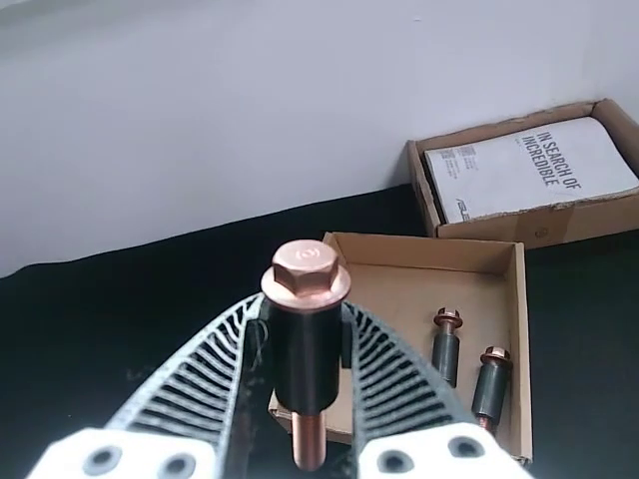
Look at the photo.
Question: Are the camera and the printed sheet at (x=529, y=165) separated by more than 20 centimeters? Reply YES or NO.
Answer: YES.

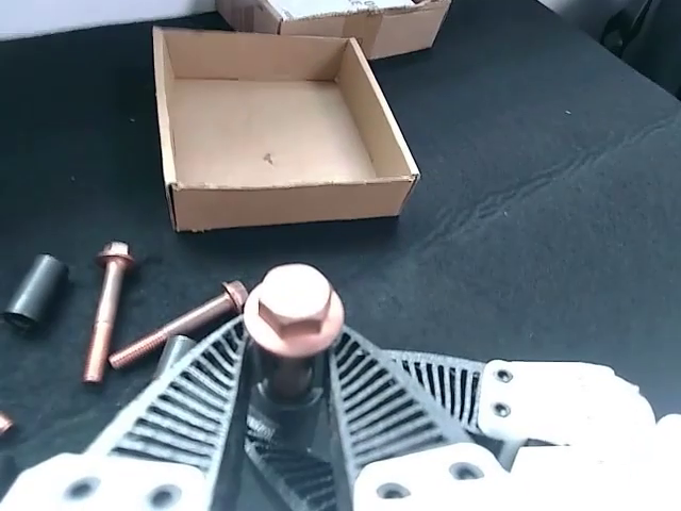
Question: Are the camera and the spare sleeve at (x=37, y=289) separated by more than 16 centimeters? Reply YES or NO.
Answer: YES.

